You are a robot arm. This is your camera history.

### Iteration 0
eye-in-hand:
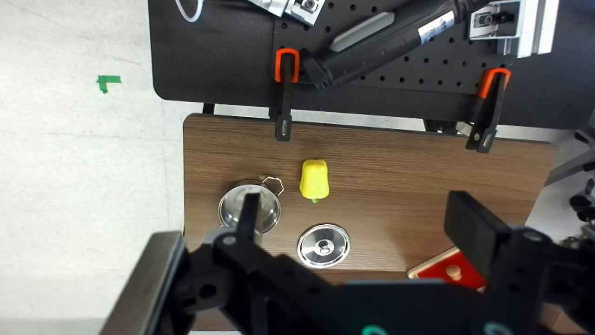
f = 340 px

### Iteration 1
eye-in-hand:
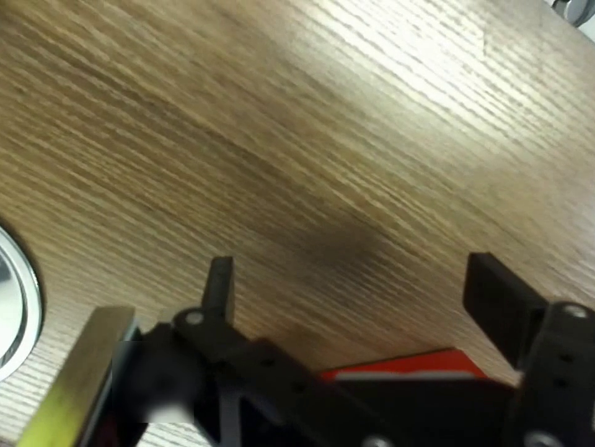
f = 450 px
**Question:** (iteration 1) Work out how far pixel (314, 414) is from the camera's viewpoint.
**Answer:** 7.5 cm.

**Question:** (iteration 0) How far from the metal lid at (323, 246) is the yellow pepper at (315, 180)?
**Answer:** 17.0 cm.

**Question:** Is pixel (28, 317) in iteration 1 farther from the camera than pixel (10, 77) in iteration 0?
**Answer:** Nope.

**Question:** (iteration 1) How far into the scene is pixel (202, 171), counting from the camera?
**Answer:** 18.6 cm.

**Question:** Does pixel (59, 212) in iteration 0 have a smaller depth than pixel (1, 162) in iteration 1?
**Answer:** Nope.

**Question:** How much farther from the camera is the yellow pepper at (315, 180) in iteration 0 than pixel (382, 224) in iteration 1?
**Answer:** 35.1 cm.

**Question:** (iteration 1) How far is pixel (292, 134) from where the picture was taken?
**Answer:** 18.6 cm.

